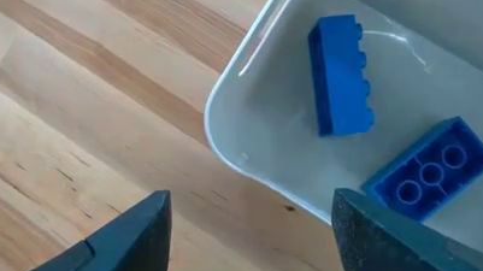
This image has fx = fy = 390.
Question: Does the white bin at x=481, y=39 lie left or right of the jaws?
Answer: right

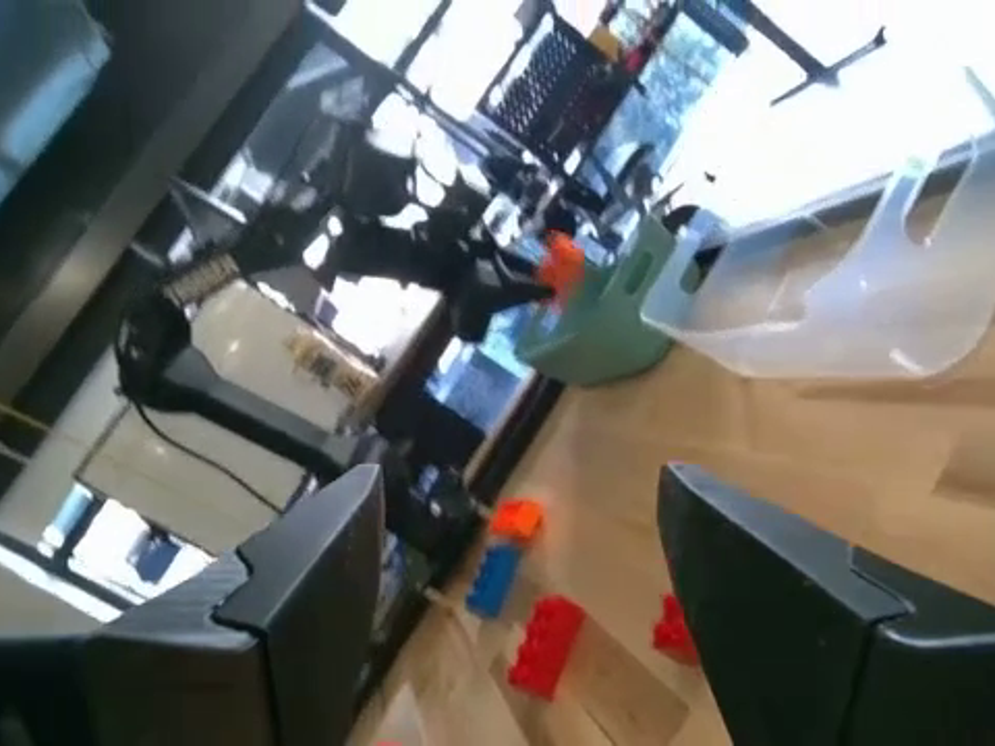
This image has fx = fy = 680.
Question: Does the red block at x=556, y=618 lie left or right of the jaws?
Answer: right

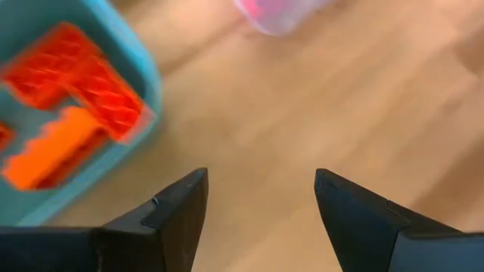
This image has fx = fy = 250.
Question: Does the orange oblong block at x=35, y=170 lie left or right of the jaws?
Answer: left

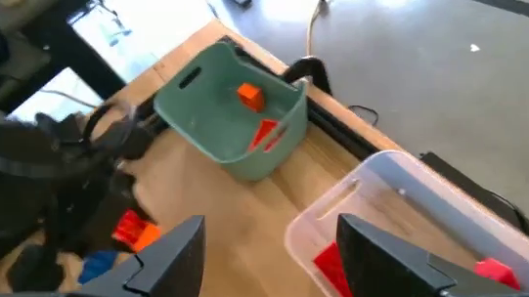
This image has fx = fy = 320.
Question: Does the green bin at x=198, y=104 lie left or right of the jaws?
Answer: left

